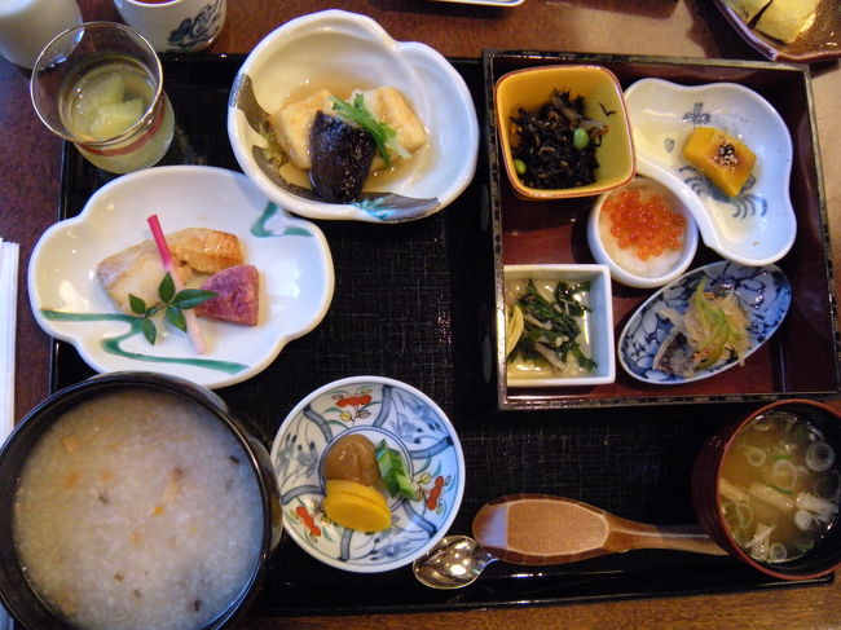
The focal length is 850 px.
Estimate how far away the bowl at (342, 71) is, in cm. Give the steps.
Edges: (227, 115), (476, 115)
Actual size across the line of sight ≈ 15.9 cm
Size in pixels = 476 − 227 = 249 px
Depth = focal length × actual size / size in pixels = 850 × 15.9 / 249 = 54.3 cm
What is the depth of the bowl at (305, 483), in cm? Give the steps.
Edges: (367, 376), (367, 574)
Actual size across the line of sight ≈ 12.1 cm
Size in pixels = 574 − 376 = 198 px
Depth = focal length × actual size / size in pixels = 850 × 12.1 / 198 = 51.9 cm
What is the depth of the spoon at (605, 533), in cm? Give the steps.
Edges: (472, 537), (711, 537)
Actual size across the line of sight ≈ 15.1 cm
Size in pixels = 711 − 472 = 239 px
Depth = focal length × actual size / size in pixels = 850 × 15.1 / 239 = 53.7 cm
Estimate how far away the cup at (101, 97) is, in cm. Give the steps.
Edges: (103, 20), (104, 171)
Actual size across the line of sight ≈ 9.2 cm
Size in pixels = √((104 − 103)² + (171 − 20)²) = 151 px
Depth = focal length × actual size / size in pixels = 850 × 9.2 / 151 = 51.8 cm
